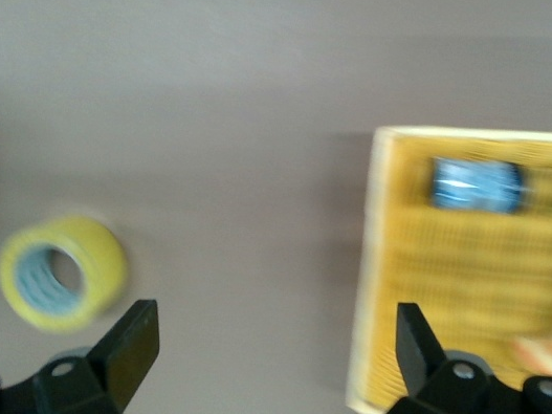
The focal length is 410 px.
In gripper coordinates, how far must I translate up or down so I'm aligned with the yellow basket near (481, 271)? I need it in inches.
Down 3.1 in
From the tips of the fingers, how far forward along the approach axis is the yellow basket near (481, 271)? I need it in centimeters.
Roughly 24.0 cm
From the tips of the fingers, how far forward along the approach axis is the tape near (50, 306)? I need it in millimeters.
Roughly 257 mm
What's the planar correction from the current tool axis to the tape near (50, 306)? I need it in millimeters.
Left 264 mm / down 124 mm
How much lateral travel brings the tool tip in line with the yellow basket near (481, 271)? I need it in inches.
Right 7.5 in
